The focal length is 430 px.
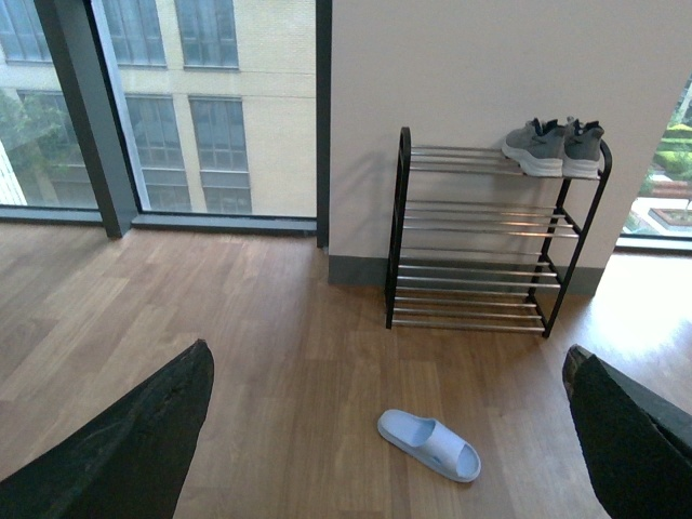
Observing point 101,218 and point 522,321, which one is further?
point 101,218

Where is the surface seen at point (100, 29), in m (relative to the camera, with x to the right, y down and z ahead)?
(-0.753, -0.722, 1.311)

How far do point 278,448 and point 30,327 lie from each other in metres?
0.78

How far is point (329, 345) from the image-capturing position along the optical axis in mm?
1056

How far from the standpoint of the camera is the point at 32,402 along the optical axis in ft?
2.97

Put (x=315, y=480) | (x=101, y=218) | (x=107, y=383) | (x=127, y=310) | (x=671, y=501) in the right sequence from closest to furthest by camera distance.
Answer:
(x=671, y=501), (x=315, y=480), (x=107, y=383), (x=127, y=310), (x=101, y=218)

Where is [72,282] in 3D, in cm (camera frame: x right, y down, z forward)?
(-82.1, 5.3, 129.0)

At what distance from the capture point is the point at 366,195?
3.617 feet

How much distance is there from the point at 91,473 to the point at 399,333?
105.4cm

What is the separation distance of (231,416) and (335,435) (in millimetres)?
216

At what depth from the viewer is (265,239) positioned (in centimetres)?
152.1

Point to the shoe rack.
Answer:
(476,208)

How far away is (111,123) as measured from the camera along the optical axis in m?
1.43

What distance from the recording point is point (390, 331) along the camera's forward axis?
1097 millimetres

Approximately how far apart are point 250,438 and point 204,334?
349mm

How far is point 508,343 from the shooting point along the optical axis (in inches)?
41.69

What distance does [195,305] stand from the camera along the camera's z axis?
47.12 inches

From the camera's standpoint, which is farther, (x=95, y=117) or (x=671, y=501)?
(x=95, y=117)
